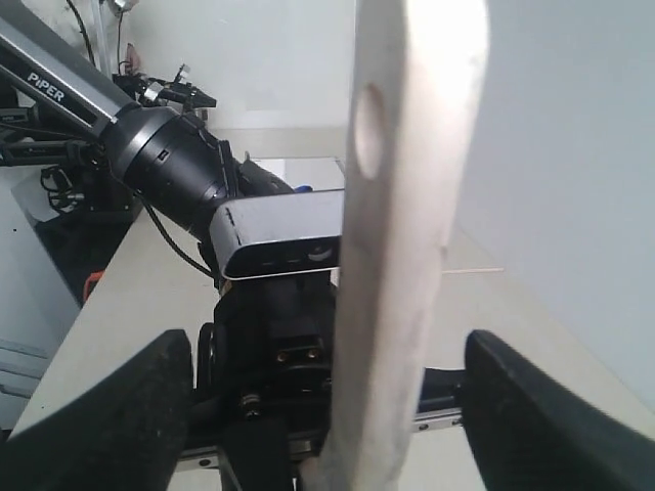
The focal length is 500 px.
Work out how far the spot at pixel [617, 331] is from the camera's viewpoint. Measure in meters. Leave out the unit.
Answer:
0.623
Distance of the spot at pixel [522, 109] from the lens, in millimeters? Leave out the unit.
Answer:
805
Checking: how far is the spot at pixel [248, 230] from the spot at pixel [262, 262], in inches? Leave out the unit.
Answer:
0.5
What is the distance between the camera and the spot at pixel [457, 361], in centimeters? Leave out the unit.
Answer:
64.7
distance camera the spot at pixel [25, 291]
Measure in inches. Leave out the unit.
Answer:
47.6
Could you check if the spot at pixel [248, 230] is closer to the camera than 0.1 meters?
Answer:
No
